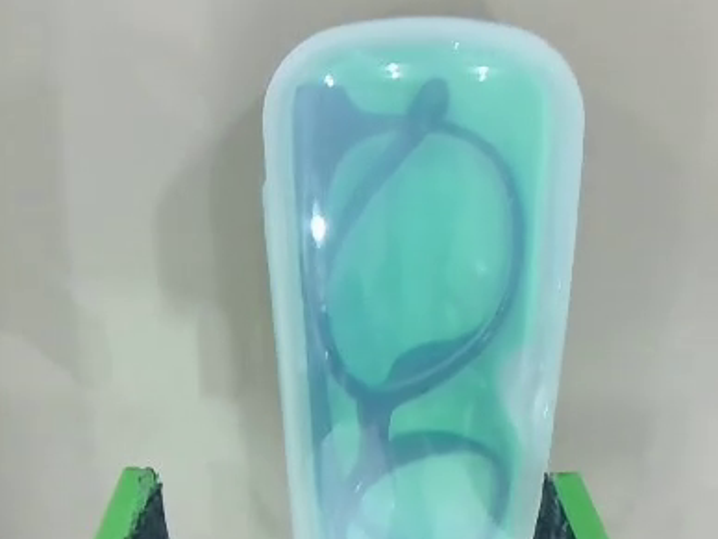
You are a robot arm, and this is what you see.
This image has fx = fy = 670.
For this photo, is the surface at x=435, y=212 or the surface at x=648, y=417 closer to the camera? surface at x=435, y=212
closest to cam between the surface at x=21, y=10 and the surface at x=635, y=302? surface at x=21, y=10
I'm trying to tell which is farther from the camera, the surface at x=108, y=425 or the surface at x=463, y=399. surface at x=108, y=425
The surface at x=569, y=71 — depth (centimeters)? 13.8
